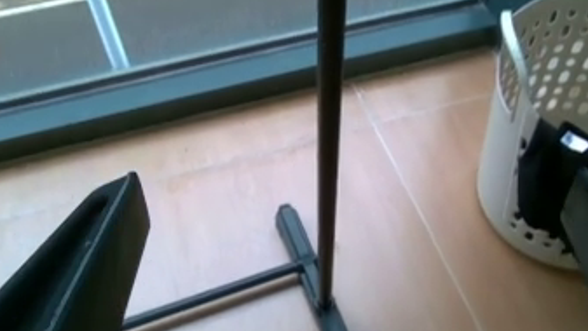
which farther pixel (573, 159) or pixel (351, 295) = pixel (351, 295)
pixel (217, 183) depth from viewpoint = 43.6 in
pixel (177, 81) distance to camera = 47.8 in
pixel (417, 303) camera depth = 36.8 in
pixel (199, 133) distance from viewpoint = 46.9 in
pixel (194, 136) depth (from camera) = 46.6 in
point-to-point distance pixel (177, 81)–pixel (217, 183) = 10.0 in
